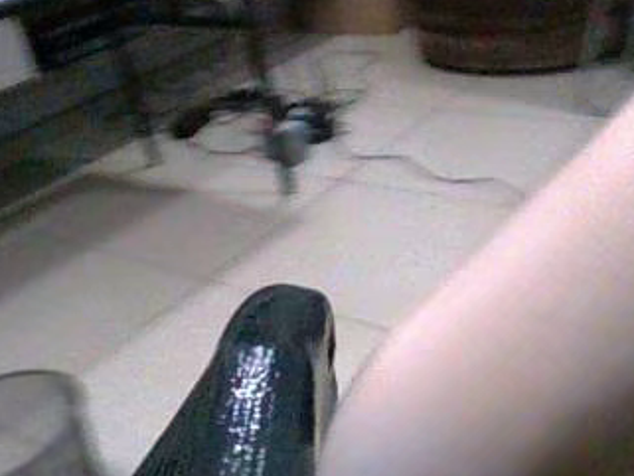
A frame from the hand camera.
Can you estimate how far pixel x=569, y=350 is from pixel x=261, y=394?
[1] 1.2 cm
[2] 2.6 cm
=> [2]
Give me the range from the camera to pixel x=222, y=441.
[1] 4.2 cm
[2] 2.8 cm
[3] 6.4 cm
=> [3]
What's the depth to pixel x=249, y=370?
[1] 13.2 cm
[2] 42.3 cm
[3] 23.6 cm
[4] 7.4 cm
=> [4]
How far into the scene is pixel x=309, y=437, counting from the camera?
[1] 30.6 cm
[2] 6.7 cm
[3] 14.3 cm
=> [2]
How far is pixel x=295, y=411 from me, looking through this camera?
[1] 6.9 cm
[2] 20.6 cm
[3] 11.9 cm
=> [1]
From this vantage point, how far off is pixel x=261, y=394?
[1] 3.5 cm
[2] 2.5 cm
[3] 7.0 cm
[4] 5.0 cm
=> [3]
